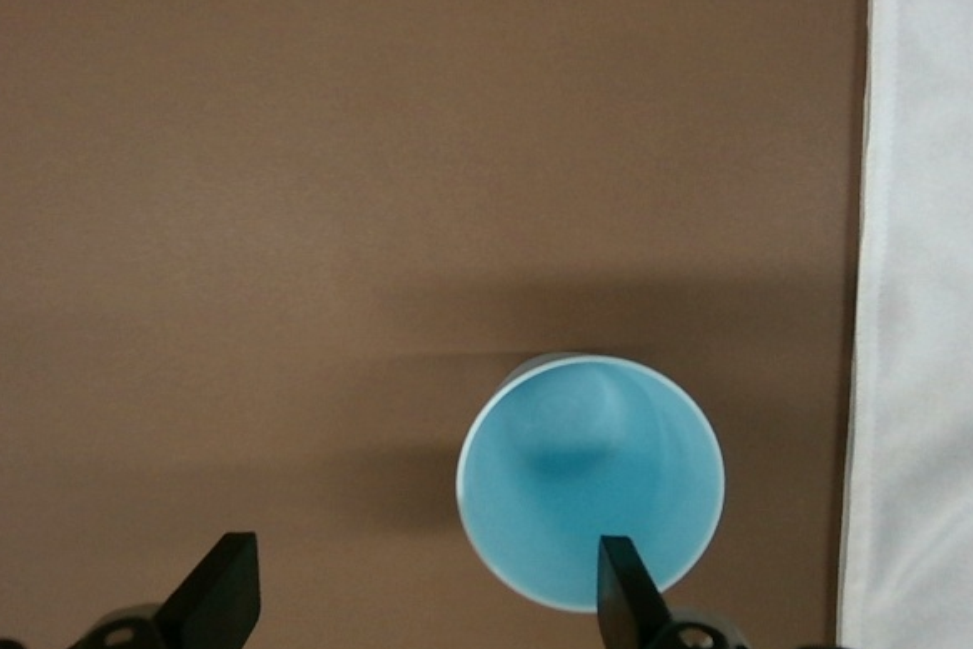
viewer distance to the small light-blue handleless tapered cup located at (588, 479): 0.262m.
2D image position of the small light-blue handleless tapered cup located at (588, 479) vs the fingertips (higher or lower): Higher.
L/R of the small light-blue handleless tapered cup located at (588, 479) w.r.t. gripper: Right.
